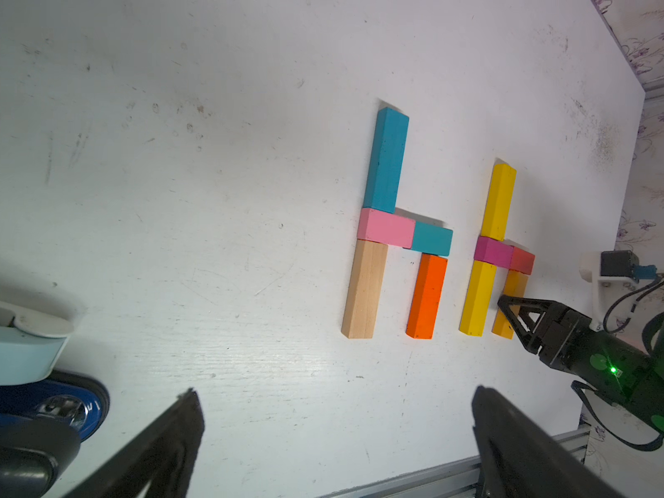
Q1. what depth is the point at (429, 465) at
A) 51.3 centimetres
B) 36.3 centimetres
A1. B) 36.3 centimetres

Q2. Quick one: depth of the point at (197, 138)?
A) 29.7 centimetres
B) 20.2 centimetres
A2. B) 20.2 centimetres

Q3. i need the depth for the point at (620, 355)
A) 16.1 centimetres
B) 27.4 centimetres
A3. B) 27.4 centimetres

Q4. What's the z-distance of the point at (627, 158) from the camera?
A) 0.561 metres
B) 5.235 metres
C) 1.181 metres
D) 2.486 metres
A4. A) 0.561 metres

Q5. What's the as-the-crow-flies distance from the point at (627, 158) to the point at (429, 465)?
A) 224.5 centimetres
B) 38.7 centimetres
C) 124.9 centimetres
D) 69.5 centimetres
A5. D) 69.5 centimetres

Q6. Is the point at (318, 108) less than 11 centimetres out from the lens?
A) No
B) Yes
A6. A) No

